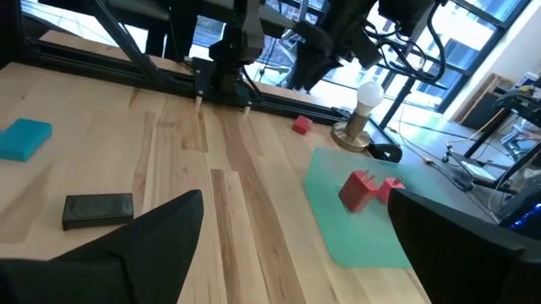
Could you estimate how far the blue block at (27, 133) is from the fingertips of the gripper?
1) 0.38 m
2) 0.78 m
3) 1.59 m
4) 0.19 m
1
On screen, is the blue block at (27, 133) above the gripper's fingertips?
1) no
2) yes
2
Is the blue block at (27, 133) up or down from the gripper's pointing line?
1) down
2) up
1
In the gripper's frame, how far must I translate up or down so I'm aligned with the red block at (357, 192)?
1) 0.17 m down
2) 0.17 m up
1
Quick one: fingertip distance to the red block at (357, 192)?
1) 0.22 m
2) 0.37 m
2
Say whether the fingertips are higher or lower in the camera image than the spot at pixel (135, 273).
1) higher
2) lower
1
